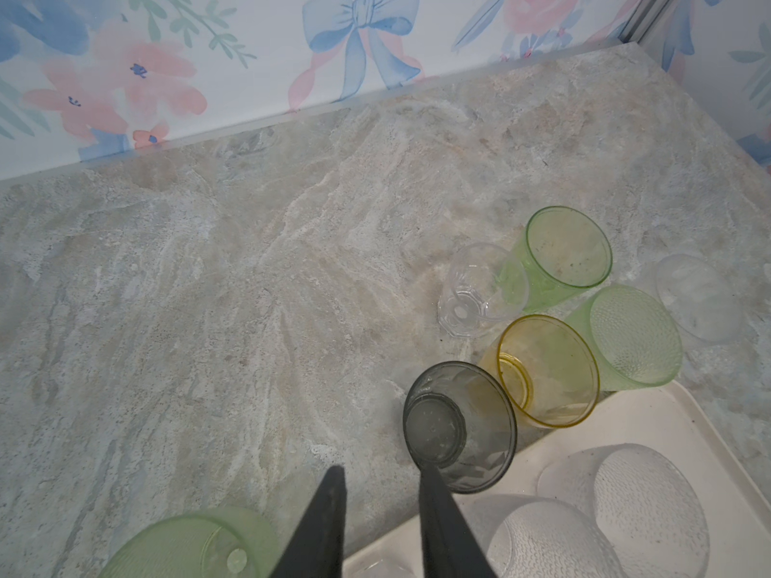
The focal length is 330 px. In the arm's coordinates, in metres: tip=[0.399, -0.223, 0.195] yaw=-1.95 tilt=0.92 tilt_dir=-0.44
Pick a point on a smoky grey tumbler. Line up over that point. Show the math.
Smoky grey tumbler: pixel (458, 425)
Where the gripper would land: (363, 470)
Error right in the image ≈ 0.078 m
Error up in the image ≈ 0.031 m
Image right, in the arm's axes = (cos(yaw), sin(yaw)) = (cos(-1.95), sin(-1.95)) = (-0.370, -0.929)
Image up, in the arm's axes = (-sin(yaw), cos(yaw)) = (0.929, -0.370)
Move = error right · image right + error up · image up = 0.078 · (-0.370, -0.929) + 0.031 · (0.929, -0.370) = (0.000, -0.084) m
New position = tip + move = (0.399, -0.223) + (0.000, -0.084) = (0.399, -0.307) m
Distance to move = √(0.000² + (-0.084)²) = 0.084 m
Lined up before the move (within 0.02 m)? 0.084 ≥ 0.02, so no
